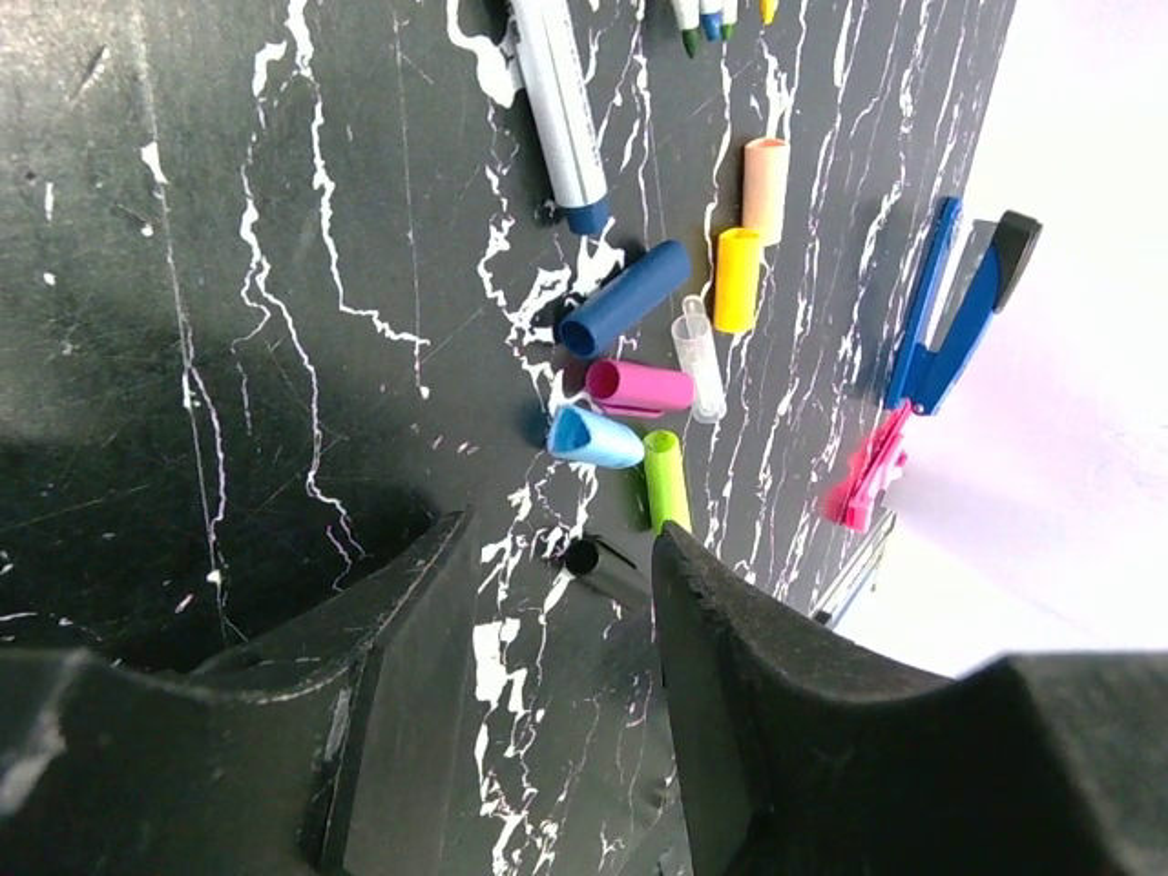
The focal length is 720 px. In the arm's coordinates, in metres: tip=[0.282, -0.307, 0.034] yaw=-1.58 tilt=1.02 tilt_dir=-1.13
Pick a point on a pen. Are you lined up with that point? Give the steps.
Pen: pixel (544, 41)
Spot straight below the gripper: (487, 503)
Error right in the picture ≈ 0.015 m
Error up in the picture ≈ 0.090 m
Picture right, in the arm's axes = (cos(yaw), sin(yaw)) = (cos(-1.58), sin(-1.58)) = (-0.009, -1.000)
Picture up, in the arm's axes = (-sin(yaw), cos(yaw)) = (1.000, -0.009)
Move = error right × picture right + error up × picture up = 0.015 × (-0.009, -1.000) + 0.090 × (1.000, -0.009) = (0.090, -0.016) m
New position = tip + move = (0.282, -0.307) + (0.090, -0.016) = (0.372, -0.323) m
Length of the move = √(0.090² + (-0.016)²) = 0.091 m
Lined up (within 0.02 m)? 0.091 ≥ 0.02, so no
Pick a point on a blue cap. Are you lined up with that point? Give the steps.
Blue cap: pixel (586, 219)
Spot straight below the gripper: (487, 503)
Error right in the picture ≈ 0.026 m
Error up in the picture ≈ 0.058 m
Picture right, in the arm's axes = (cos(yaw), sin(yaw)) = (cos(-1.58), sin(-1.58)) = (-0.009, -1.000)
Picture up, in the arm's axes = (-sin(yaw), cos(yaw)) = (1.000, -0.009)
Move = error right × picture right + error up × picture up = 0.026 × (-0.009, -1.000) + 0.058 × (1.000, -0.009) = (0.058, -0.027) m
New position = tip + move = (0.282, -0.307) + (0.058, -0.027) = (0.340, -0.334) m
Length of the move = √(0.058² + (-0.027)²) = 0.064 m
Lined up (within 0.02 m)? 0.064 ≥ 0.02, so no
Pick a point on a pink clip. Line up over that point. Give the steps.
Pink clip: pixel (849, 506)
Spot straight below the gripper: (487, 503)
Error right in the picture ≈ 0.365 m
Error up in the picture ≈ -0.194 m
Picture right, in the arm's axes = (cos(yaw), sin(yaw)) = (cos(-1.58), sin(-1.58)) = (-0.009, -1.000)
Picture up, in the arm's axes = (-sin(yaw), cos(yaw)) = (1.000, -0.009)
Move = error right × picture right + error up × picture up = 0.365 × (-0.009, -1.000) + (-0.194) × (1.000, -0.009) = (-0.197, -0.363) m
New position = tip + move = (0.282, -0.307) + (-0.197, -0.363) = (0.085, -0.670) m
Length of the move = √((-0.197)² + (-0.363)²) = 0.413 m
Lined up before the move (within 0.02 m)? 0.413 ≥ 0.02, so no
